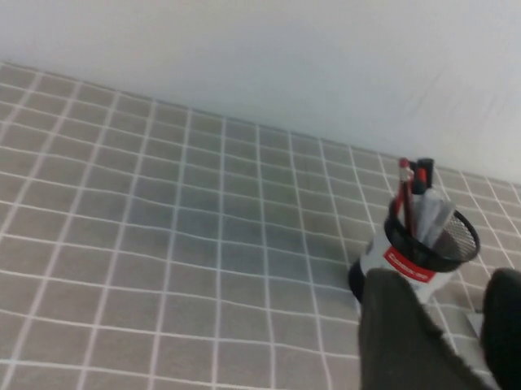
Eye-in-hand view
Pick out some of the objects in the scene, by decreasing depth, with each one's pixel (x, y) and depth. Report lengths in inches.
1. red pen: [399, 198], 17.4 in
2. black mesh pen holder: [427, 269], 17.0 in

